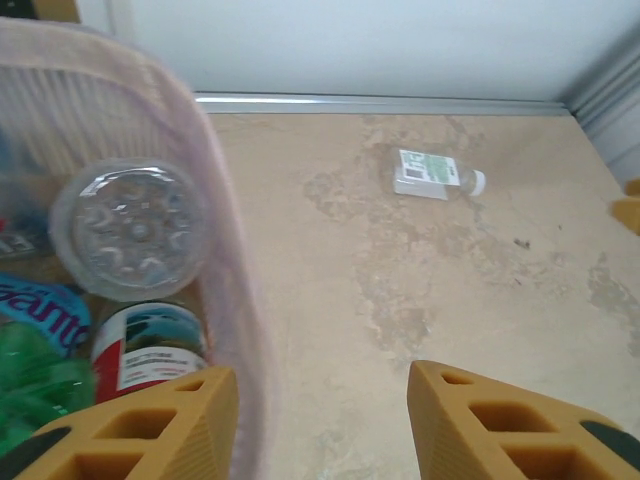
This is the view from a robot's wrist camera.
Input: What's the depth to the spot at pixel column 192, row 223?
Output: The camera is 0.168m from the spot at pixel column 192, row 223.
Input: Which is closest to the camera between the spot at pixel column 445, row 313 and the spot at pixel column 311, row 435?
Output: It's the spot at pixel column 311, row 435.
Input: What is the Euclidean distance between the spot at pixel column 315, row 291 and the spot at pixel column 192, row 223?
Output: approx 0.326m
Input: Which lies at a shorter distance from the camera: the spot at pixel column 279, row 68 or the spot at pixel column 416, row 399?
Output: The spot at pixel column 416, row 399 is the nearer one.
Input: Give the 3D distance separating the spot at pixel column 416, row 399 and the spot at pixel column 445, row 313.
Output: Around 0.462m.
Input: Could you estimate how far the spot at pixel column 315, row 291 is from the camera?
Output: 0.481m.
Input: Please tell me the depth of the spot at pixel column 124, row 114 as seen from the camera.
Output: Approximately 0.216m.
